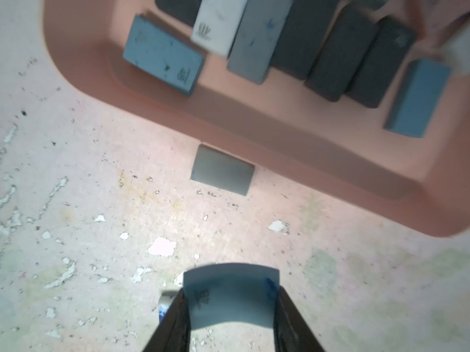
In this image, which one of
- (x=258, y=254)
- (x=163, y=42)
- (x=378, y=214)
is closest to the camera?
(x=163, y=42)

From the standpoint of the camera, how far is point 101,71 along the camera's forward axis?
0.407ft

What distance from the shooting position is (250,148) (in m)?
0.150

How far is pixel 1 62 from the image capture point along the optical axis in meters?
0.127

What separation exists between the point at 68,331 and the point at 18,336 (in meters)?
0.048

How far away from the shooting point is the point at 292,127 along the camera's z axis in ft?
0.500

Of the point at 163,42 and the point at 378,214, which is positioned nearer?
the point at 163,42

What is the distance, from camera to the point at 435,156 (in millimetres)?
166

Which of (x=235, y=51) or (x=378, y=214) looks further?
(x=378, y=214)

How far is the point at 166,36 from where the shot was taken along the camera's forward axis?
122 millimetres

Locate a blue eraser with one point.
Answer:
(229, 284)

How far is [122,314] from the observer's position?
0.181 meters

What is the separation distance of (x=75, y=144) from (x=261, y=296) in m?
0.159

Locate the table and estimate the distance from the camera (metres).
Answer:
(64, 213), 0.154 metres

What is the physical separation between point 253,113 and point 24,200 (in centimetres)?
19.0

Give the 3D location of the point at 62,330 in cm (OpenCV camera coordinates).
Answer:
(-16.8, 14.0, 18.1)

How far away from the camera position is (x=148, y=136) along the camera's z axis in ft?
0.479

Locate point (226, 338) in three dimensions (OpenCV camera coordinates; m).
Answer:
(-0.009, 0.154, 0.196)

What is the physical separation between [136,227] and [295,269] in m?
0.145
